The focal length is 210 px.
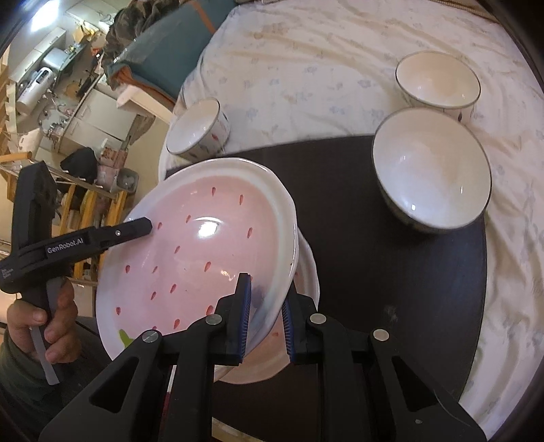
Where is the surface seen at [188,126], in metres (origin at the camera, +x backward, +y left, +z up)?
(-0.334, 0.136, 0.181)

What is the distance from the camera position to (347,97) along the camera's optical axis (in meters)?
0.24

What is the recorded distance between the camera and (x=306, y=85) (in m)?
0.28

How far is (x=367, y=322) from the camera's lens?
0.17 meters

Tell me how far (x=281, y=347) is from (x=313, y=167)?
0.19 meters

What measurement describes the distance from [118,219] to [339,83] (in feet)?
4.89

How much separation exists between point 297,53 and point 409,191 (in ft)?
1.12

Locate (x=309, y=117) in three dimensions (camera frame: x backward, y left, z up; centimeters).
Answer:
(-25.6, -6.4, 15.0)

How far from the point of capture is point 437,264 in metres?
0.14

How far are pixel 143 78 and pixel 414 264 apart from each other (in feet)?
2.04

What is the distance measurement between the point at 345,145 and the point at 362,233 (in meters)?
0.11

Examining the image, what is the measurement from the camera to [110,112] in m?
1.71

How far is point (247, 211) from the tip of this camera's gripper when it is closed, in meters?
0.06

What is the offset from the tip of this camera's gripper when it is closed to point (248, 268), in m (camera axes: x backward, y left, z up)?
(-0.017, 0.012, 0.007)

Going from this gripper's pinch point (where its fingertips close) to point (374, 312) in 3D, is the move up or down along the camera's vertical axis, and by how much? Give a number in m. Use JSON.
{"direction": "down", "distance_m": 0.044}

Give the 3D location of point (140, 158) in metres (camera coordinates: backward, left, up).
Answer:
(-1.611, 1.125, 0.618)

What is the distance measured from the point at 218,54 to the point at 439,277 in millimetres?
642

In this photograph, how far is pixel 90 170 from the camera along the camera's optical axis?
1.49 m

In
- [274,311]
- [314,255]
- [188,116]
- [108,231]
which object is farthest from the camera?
[188,116]

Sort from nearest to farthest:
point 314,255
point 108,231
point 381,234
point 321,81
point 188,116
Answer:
point 108,231, point 381,234, point 314,255, point 321,81, point 188,116

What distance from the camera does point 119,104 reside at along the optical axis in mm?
654

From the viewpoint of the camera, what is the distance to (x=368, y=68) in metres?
0.23

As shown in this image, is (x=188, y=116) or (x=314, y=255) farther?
(x=188, y=116)

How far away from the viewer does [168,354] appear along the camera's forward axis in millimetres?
62

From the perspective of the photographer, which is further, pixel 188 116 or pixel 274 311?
pixel 188 116

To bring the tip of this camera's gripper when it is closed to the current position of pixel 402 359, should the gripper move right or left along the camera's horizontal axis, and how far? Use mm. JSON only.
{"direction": "right", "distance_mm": 47}

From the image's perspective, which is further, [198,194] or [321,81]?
[321,81]
